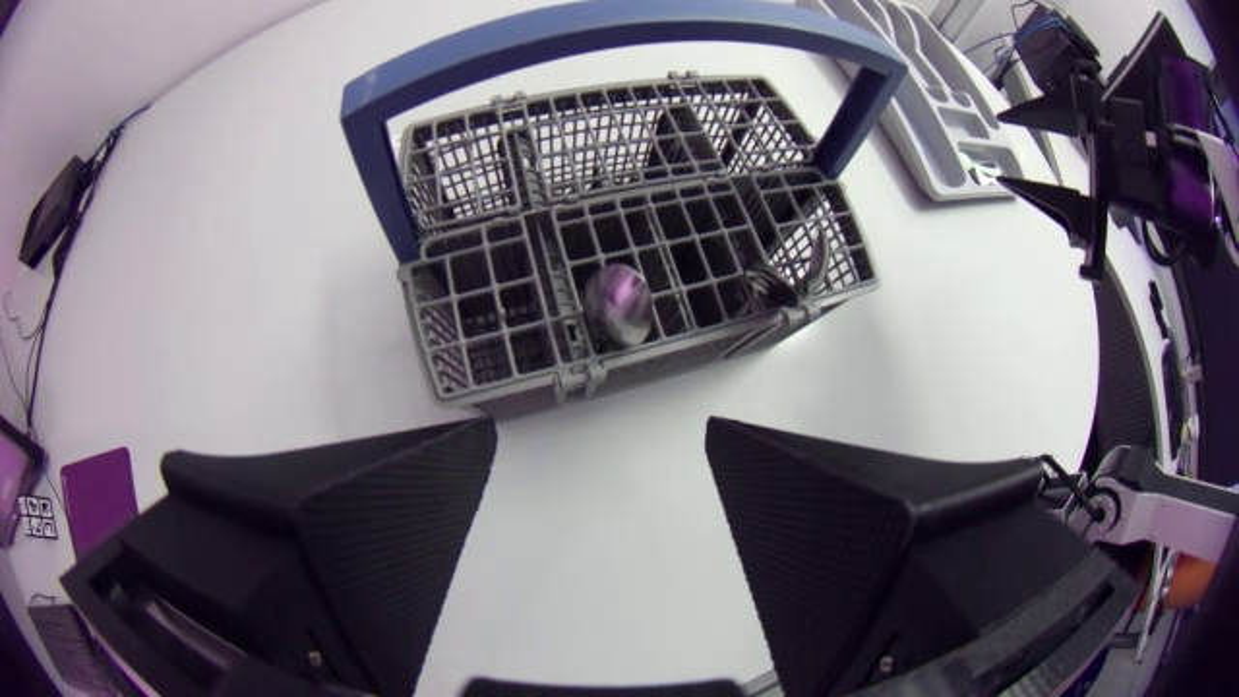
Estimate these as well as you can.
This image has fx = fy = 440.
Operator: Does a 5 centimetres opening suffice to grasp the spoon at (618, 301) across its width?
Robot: yes
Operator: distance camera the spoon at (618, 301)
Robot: 15.2 centimetres
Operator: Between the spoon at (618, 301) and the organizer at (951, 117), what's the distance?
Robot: 56.7 centimetres
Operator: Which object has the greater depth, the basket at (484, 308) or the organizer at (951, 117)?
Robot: the organizer
